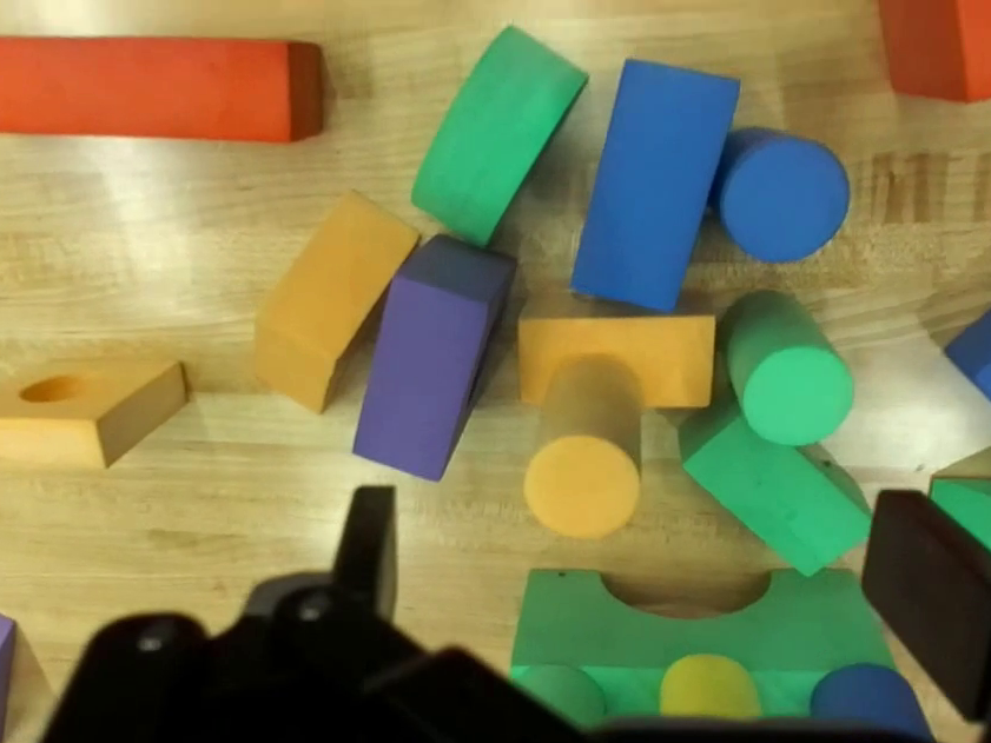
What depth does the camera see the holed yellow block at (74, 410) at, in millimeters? 358 millimeters
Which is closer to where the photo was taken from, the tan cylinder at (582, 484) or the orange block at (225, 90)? the tan cylinder
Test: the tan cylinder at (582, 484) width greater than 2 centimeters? yes
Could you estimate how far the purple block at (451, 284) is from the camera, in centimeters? 31.1 centimeters
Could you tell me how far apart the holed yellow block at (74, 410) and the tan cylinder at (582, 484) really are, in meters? 0.220 meters
